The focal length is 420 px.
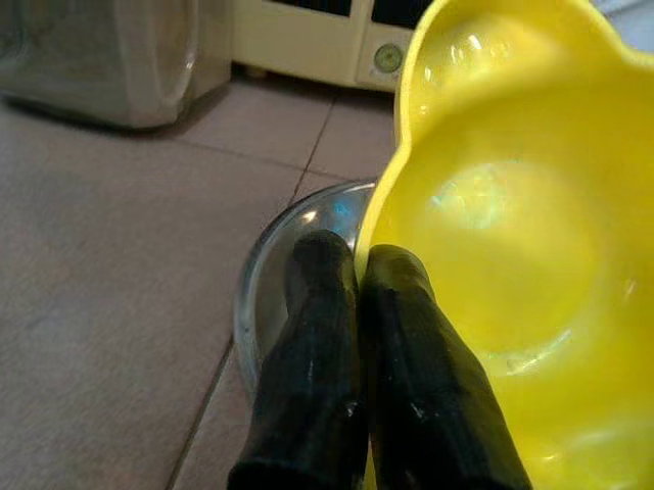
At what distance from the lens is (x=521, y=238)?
0.140 metres

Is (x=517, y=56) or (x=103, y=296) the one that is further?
(x=103, y=296)

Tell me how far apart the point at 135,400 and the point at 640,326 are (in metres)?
0.167

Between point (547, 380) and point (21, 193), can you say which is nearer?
point (547, 380)

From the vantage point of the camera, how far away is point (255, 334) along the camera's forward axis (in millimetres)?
150

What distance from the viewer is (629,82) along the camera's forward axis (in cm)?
11.1

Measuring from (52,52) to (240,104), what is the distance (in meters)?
0.119

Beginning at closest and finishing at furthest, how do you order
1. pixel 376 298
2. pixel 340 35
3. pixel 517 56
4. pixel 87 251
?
pixel 376 298 → pixel 517 56 → pixel 87 251 → pixel 340 35

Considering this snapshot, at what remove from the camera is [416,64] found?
0.105 m

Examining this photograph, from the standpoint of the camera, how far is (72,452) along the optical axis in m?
0.117

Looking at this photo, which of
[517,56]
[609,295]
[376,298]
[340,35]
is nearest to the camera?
[376,298]

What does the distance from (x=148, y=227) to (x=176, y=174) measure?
0.046m

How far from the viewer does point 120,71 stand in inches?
8.25

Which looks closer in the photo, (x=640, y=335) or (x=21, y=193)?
(x=640, y=335)

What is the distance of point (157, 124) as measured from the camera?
0.233m

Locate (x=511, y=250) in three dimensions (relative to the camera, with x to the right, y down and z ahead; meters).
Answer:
(0.063, 0.002, 0.141)

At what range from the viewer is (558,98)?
12.4 centimetres

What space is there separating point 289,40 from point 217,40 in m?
0.054

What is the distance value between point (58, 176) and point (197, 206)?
7.4cm

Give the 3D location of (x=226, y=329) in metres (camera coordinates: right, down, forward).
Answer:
(-0.039, 0.032, 0.156)

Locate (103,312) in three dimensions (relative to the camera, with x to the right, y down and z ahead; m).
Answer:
(-0.085, 0.026, 0.153)

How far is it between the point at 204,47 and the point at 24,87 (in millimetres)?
101

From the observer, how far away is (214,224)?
0.655ft
